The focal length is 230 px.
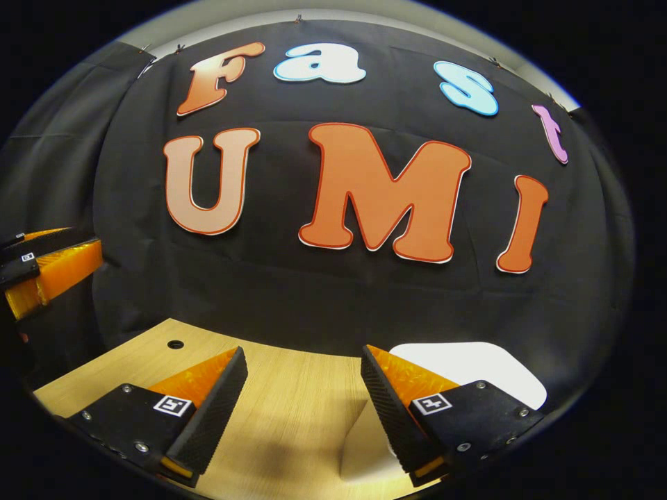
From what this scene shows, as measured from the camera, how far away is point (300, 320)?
56.4 centimetres

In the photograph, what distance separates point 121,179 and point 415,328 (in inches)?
39.06

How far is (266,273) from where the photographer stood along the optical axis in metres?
0.53

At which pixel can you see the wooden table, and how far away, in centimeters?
(285, 403), 37.7 centimeters

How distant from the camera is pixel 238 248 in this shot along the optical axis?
509 mm

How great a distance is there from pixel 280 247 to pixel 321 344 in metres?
0.34

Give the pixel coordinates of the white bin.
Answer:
(480, 368)

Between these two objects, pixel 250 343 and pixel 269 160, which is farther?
pixel 250 343

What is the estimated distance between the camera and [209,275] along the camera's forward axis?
543 mm

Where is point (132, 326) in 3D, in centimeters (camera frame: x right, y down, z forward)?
(-66.7, 29.6, 47.4)

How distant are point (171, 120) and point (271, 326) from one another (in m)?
0.76

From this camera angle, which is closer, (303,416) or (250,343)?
(303,416)

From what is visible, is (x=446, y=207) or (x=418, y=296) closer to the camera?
(x=446, y=207)

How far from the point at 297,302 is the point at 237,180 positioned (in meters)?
0.37

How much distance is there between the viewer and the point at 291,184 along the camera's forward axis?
45.0 centimetres

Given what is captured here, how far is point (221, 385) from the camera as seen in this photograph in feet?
0.27

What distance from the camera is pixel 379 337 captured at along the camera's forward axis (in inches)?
22.20

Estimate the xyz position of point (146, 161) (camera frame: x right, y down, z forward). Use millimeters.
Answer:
(-544, -318, 440)

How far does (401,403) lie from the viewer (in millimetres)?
74
